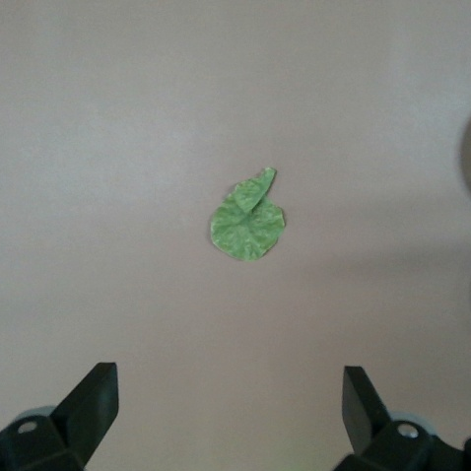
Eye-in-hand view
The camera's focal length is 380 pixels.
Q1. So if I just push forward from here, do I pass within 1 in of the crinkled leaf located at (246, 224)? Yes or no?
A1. No.

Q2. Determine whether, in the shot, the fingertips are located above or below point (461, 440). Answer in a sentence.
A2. The fingertips appear above point (461, 440) in the shot.

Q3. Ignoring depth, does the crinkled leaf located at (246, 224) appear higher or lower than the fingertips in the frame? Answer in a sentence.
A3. The crinkled leaf located at (246, 224) is higher in the frame.

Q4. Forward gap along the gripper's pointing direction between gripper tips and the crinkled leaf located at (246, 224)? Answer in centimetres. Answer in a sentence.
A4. The approach depth from the fingertips to the crinkled leaf located at (246, 224) is about 44.1 cm.

